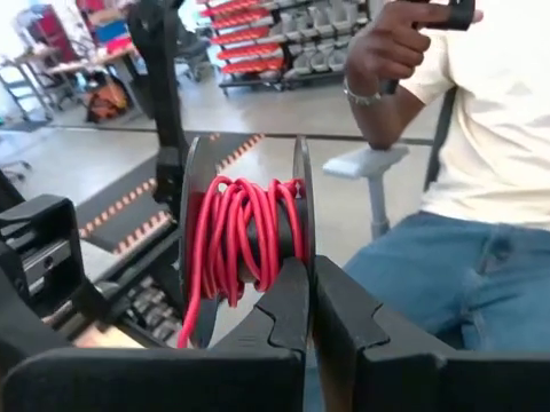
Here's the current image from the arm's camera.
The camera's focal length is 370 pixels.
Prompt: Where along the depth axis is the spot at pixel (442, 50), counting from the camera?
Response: Approximately 724 millimetres.

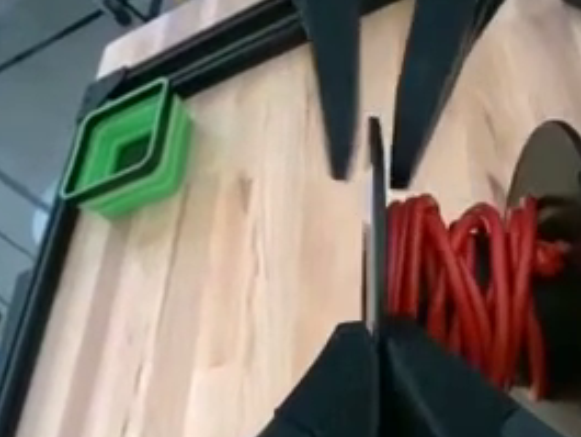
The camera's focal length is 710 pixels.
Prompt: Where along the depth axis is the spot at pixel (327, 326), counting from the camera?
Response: Approximately 484 millimetres.

